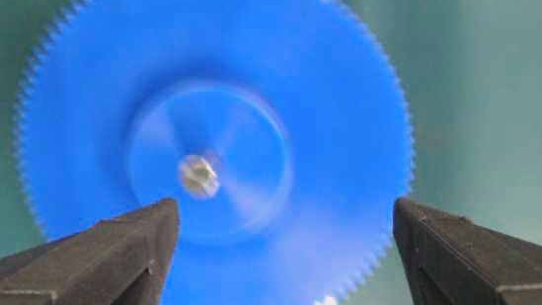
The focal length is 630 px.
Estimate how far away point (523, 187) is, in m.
0.30
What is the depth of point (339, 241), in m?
0.25
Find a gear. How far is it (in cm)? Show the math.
Location: (297, 138)
Endpoints: (65, 19), (377, 264)
Size in pixels = sqrt((377 - 65)**2 + (264 - 19)**2) = 397 px
Physical size ~ 15.5 cm
Distance from the camera = focal length * physical size / size in pixels = 630 * 15.5 / 397 = 24.6 cm
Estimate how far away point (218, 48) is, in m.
0.24
